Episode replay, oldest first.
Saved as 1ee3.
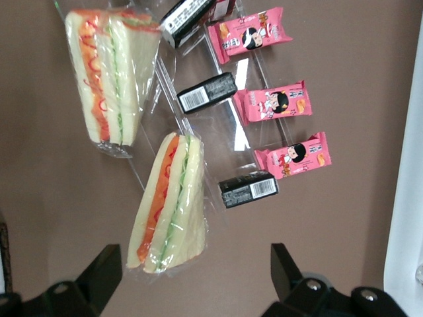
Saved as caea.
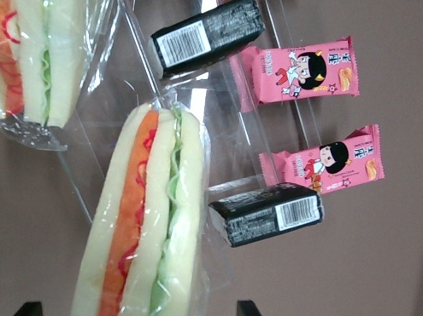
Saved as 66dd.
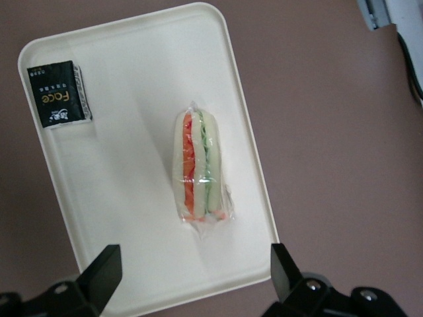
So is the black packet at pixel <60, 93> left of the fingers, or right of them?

Left.

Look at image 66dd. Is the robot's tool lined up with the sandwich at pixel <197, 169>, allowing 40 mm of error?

Yes.

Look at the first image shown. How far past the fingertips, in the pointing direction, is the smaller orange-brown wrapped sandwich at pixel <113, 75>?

Approximately 76 mm.

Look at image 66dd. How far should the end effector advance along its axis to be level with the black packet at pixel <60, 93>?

Approximately 157 mm.

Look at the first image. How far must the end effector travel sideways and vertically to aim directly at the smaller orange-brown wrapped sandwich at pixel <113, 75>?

77 mm left / 116 mm up.

